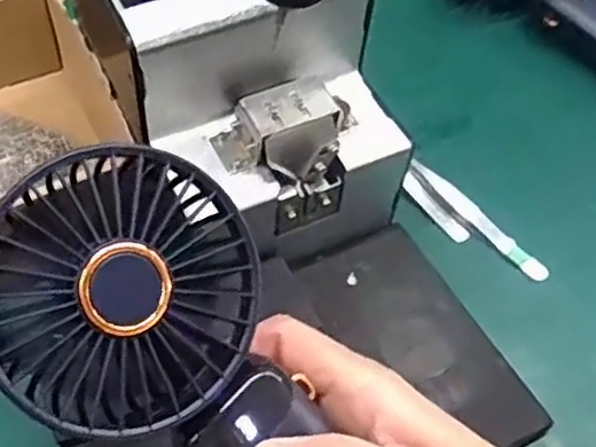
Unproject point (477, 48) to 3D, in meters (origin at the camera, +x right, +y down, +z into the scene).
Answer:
(0.131, -0.129, 0.542)

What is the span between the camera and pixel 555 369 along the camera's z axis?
0.40m

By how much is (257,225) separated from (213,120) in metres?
0.06

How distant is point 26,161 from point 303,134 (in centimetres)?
17.9

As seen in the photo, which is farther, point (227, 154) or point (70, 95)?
point (70, 95)

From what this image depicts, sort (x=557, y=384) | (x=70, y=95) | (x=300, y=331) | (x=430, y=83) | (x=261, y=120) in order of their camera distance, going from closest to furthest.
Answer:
(x=300, y=331) < (x=261, y=120) < (x=557, y=384) < (x=70, y=95) < (x=430, y=83)

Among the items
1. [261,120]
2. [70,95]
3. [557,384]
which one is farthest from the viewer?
[70,95]

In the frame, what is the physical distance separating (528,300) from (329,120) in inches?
6.20

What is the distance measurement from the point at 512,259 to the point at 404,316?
0.267ft

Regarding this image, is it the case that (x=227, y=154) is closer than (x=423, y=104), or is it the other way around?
(x=227, y=154)

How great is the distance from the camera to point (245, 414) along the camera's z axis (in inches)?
9.35

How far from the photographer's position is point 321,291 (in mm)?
399

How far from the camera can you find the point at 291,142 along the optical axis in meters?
0.35

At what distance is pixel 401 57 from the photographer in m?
0.54

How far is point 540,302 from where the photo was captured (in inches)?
16.60

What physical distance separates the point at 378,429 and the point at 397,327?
14.3cm

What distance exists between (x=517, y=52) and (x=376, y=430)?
0.37m

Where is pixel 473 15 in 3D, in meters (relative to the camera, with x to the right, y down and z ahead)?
(0.132, -0.158, 0.557)

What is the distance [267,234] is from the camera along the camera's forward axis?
0.38m

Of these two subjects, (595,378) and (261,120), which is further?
(595,378)

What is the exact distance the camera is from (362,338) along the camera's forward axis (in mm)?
386

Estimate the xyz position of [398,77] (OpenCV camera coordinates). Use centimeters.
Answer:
(7.2, -10.5, 52.7)

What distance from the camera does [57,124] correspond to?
1.522ft
